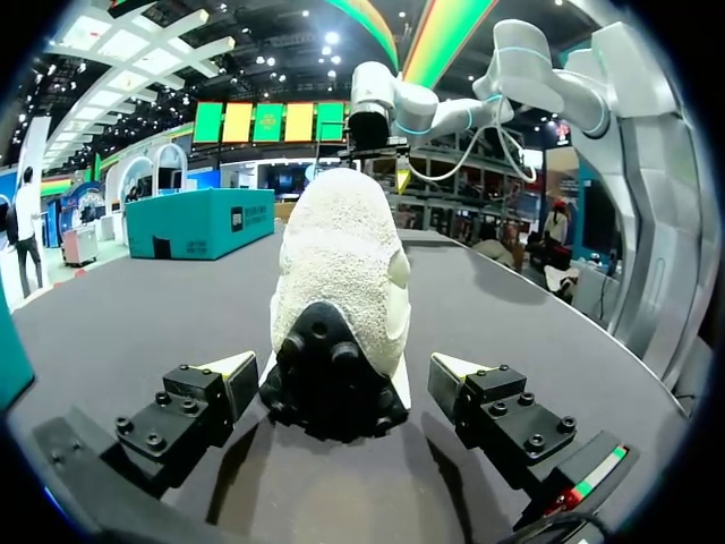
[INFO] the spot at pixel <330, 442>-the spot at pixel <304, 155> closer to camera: the spot at pixel <330, 442>
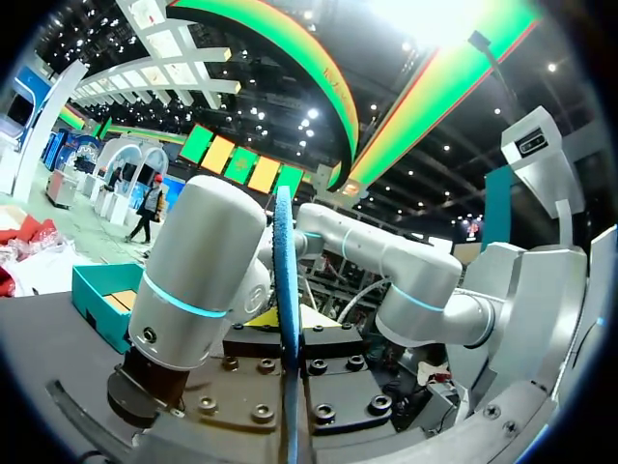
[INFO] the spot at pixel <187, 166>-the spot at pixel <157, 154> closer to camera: the spot at pixel <157, 154>
